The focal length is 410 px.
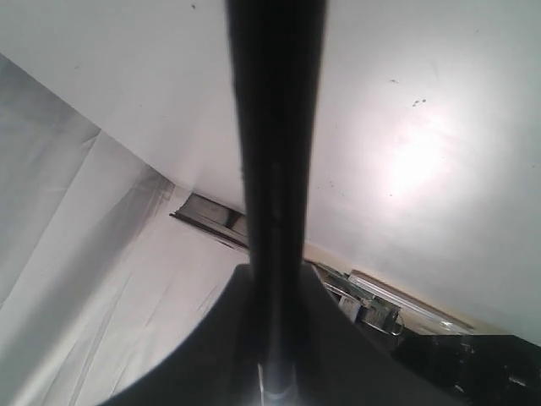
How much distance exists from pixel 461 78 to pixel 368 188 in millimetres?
165

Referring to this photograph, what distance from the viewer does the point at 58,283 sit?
2.630 ft

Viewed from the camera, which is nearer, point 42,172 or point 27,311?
point 42,172

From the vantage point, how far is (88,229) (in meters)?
0.82

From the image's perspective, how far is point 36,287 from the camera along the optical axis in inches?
29.60

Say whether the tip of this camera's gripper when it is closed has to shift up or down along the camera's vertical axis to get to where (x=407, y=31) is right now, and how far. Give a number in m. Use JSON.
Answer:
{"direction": "up", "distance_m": 0.084}

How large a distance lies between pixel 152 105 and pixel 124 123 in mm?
166

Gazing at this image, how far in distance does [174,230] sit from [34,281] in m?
0.42

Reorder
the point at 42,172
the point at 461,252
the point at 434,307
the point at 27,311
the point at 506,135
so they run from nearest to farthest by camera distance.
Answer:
the point at 506,135 < the point at 461,252 < the point at 42,172 < the point at 27,311 < the point at 434,307

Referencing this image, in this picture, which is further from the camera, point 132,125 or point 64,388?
point 64,388

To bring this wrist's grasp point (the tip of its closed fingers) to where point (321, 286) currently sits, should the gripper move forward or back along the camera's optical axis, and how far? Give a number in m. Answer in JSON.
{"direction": "back", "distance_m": 0.019}

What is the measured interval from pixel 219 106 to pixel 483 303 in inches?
18.02

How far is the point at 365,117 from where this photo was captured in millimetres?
215

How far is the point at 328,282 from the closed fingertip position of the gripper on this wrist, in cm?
120.7

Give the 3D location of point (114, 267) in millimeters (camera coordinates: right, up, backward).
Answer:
(-351, -190, -946)

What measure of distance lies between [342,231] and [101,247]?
0.58 metres

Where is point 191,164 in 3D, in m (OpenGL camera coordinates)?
(-0.107, 0.026, -0.570)

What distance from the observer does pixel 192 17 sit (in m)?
0.20

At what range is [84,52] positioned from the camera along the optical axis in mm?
333

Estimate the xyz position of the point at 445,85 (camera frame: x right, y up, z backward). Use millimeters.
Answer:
(68, 38, -162)

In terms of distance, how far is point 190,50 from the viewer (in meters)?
0.24

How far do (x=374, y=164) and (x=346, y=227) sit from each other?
23.1cm

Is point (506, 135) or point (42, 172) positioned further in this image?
point (42, 172)

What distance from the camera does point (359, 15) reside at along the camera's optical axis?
14.8 centimetres

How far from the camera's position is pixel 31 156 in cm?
64.9

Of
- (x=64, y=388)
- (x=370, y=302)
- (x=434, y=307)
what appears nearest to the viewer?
(x=434, y=307)

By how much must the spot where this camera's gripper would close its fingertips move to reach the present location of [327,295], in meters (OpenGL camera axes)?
(0.012, 0.006, 0.023)
